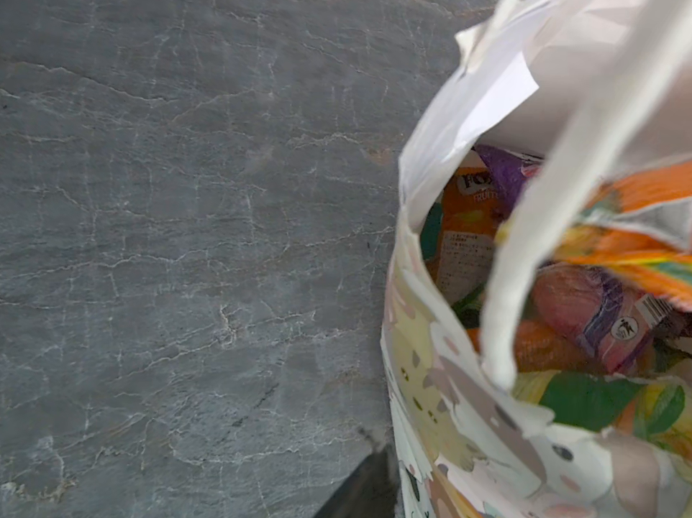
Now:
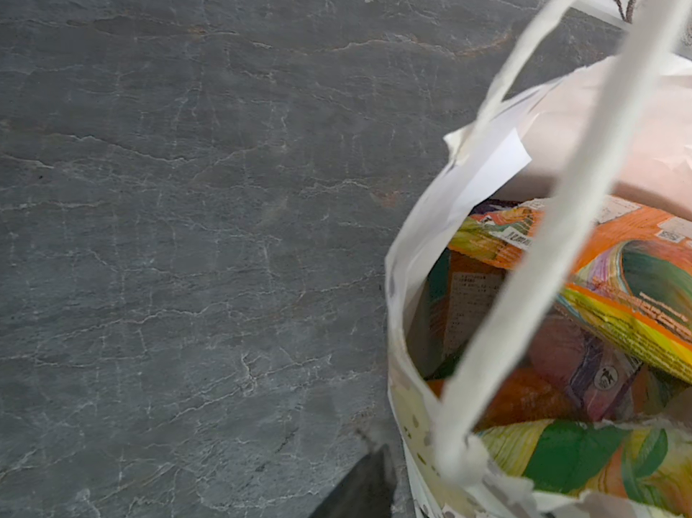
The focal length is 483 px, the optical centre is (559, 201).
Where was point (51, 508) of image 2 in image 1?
[10, 454]
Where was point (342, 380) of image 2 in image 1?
[325, 337]
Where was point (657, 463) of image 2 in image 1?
[672, 419]
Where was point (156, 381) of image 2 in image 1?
[128, 328]
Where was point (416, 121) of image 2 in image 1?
[410, 78]
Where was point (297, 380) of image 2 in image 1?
[279, 335]
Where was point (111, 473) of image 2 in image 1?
[76, 420]
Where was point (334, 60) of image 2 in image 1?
[326, 9]
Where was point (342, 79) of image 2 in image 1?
[334, 29]
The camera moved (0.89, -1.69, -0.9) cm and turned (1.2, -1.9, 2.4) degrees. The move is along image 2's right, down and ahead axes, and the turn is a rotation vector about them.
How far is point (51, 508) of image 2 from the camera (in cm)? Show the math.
Same point in image 1: (10, 454)
Lens distortion: small, but non-square pixels can throw off triangulation
Depth ≈ 24.2 cm
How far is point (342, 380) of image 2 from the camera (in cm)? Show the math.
Same point in image 1: (325, 337)
Lens distortion: small, but non-square pixels can throw off triangulation
Depth ≈ 31.7 cm
